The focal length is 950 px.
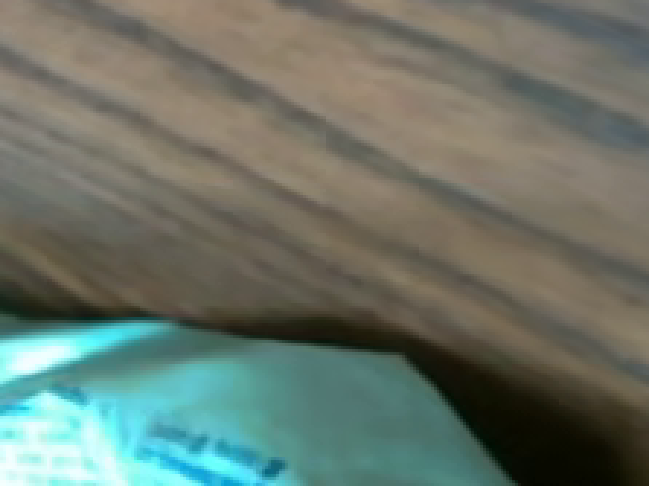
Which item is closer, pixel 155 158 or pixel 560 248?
pixel 560 248

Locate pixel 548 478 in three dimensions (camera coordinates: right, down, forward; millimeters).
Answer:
(19, 20, 77)

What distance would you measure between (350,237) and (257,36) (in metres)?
0.02

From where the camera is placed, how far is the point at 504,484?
2.94 inches

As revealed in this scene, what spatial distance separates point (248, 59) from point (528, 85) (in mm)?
27

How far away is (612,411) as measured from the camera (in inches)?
2.79

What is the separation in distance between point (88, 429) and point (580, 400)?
48 millimetres

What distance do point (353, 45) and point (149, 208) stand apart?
0.112 feet

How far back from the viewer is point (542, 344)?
73 mm

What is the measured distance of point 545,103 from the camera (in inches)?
2.62

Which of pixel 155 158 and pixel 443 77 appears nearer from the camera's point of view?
pixel 443 77

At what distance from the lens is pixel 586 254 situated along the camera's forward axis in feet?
0.22

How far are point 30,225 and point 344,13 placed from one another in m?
0.06

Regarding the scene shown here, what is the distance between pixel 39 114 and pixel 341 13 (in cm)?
4.7

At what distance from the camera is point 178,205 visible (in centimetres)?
9.7

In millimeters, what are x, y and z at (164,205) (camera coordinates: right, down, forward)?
(-17, -4, 99)

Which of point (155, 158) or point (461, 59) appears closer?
point (461, 59)

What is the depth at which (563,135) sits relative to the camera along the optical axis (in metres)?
0.07

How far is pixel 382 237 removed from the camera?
3.16 inches

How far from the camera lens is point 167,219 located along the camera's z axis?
0.325ft

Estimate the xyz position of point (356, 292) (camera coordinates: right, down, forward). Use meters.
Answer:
(0.003, 0.005, 0.084)
